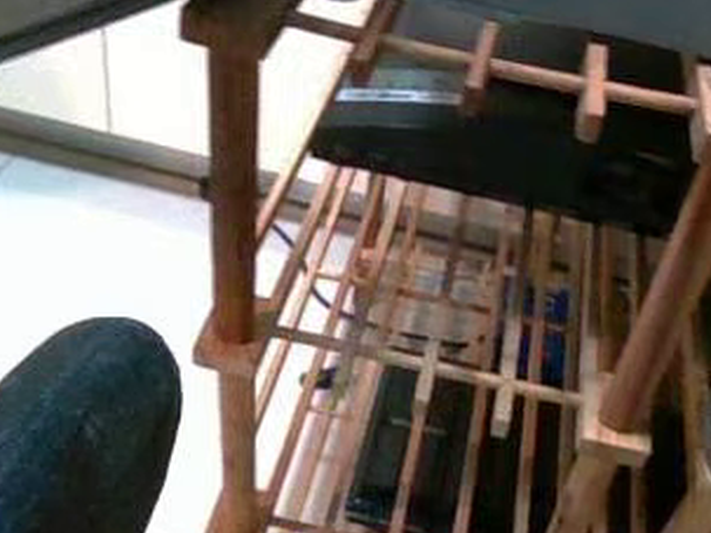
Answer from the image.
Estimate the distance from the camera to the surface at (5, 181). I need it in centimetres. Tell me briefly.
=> Somewhere near 124.0 centimeters.
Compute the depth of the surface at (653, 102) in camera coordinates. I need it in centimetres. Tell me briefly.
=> Looks like 37.5 centimeters.
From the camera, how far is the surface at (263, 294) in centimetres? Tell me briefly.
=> Depth: 113.4 centimeters.
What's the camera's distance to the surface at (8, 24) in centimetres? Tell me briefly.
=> Its depth is about 28.8 centimeters.
